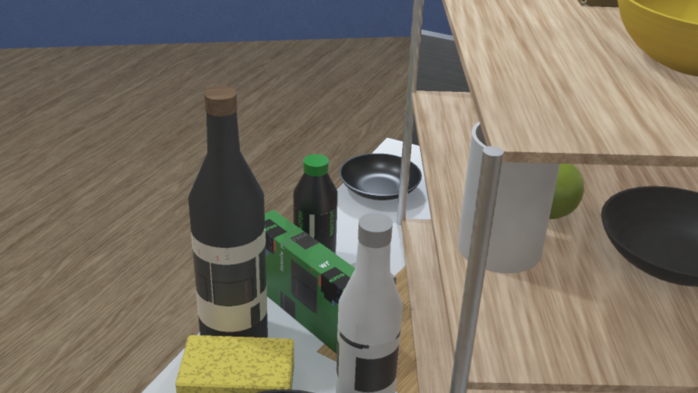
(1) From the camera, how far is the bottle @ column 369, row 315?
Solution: About 0.7 m.
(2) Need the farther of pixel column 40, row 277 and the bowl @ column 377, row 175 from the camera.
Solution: Pixel column 40, row 277.
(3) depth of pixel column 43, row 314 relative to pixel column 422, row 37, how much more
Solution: About 0.7 m.
